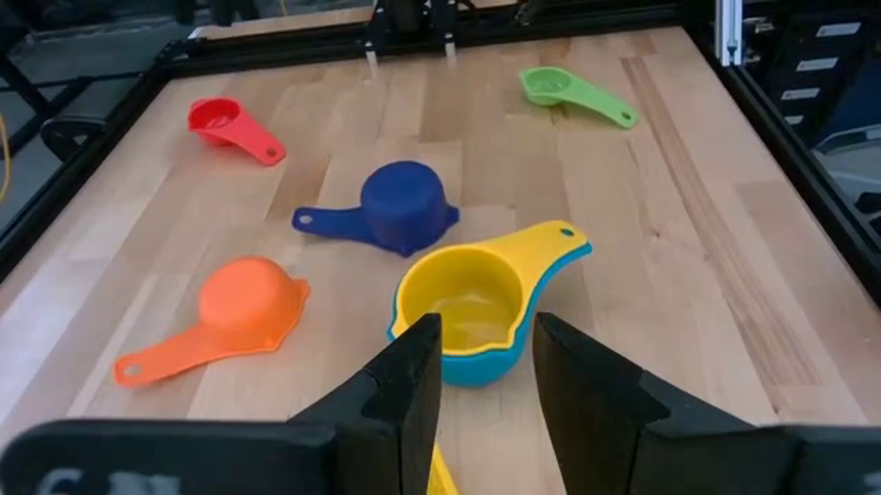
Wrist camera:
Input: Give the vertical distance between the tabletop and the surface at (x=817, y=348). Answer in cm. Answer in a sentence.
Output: It's 0.0 cm up.
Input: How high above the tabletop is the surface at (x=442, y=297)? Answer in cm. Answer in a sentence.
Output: It's 2.4 cm up.
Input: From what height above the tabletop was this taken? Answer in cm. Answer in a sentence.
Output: The camera is at 28.1 cm.
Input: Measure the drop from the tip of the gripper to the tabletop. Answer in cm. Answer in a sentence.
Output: I'd estimate 18.5 cm.
